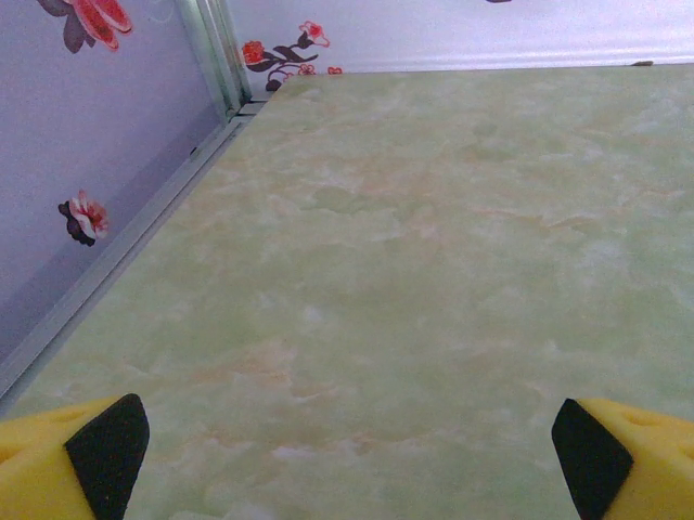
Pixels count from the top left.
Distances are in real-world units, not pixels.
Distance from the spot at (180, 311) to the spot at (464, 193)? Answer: 18.9 cm
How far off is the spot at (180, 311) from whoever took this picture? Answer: 23.8 cm
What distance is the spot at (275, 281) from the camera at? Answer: 24.4 cm
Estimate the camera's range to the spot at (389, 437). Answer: 17.2 cm
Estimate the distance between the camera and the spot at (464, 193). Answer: 27.8 cm
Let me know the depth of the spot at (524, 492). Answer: 15.1 cm
